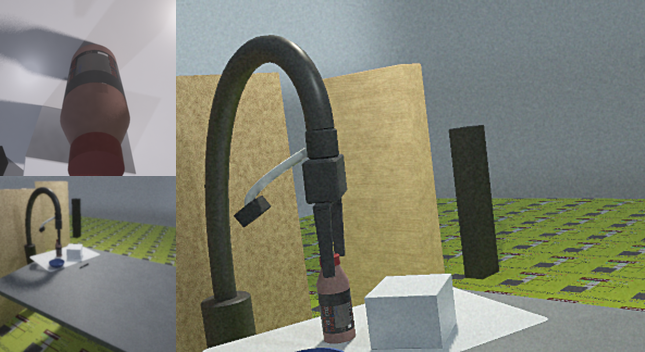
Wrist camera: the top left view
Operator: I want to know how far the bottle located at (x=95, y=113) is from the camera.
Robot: The bottle located at (x=95, y=113) is at a depth of 11.8cm.
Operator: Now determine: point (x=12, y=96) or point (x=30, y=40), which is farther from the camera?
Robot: Between point (x=12, y=96) and point (x=30, y=40), the one lying at greater depth is point (x=12, y=96).
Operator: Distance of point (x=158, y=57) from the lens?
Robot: Along the camera's viewing axis, point (x=158, y=57) is 20.5cm out.
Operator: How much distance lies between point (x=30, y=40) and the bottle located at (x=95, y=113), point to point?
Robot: The segment joining point (x=30, y=40) and the bottle located at (x=95, y=113) has a length of 11.7cm.
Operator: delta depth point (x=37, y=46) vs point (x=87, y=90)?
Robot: The offset in depth of point (x=37, y=46) relative to point (x=87, y=90) is 7.2cm.
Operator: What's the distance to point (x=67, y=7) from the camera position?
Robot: The range from the camera to point (x=67, y=7) is 18.2cm.
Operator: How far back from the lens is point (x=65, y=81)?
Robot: The z-distance from the camera to point (x=65, y=81) is 22.2cm.
